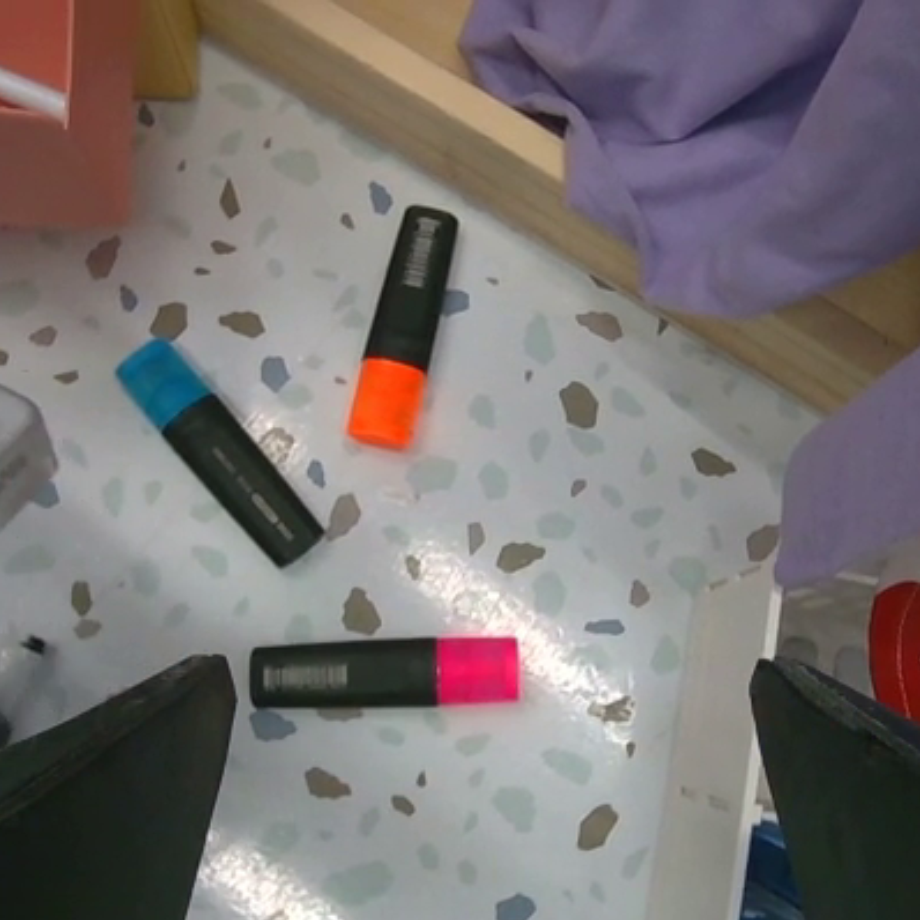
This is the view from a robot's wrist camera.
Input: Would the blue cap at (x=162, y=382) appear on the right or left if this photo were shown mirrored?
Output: right
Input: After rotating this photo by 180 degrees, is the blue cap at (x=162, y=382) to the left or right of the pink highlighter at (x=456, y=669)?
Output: right
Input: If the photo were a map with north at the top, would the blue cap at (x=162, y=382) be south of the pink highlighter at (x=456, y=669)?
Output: no
